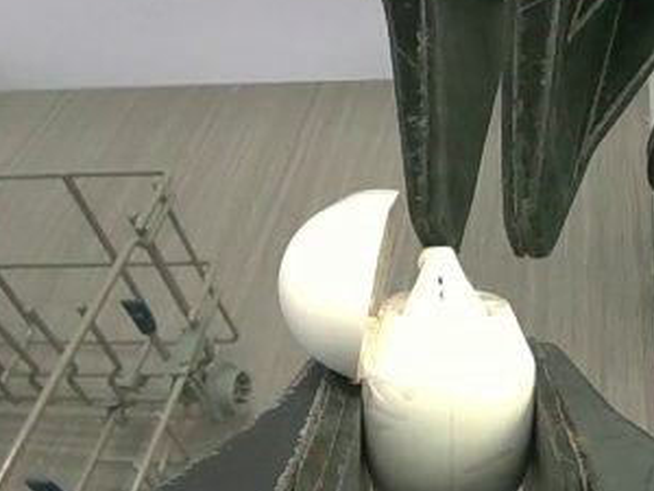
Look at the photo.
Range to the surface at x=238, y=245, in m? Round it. Seen from the camera, the surface at x=238, y=245 lies at a depth of 0.66 meters.
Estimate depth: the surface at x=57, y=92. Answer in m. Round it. In this image, the depth of the surface at x=57, y=92 is roughly 0.89 meters.
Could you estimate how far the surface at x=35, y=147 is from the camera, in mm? The surface at x=35, y=147 sits 825 millimeters from the camera.
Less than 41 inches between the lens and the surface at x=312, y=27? yes
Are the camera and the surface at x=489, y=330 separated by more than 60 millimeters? yes
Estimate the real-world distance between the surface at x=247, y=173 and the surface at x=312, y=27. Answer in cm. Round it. The surface at x=312, y=27 lies at a distance from the surface at x=247, y=173 of about 18 centimeters.
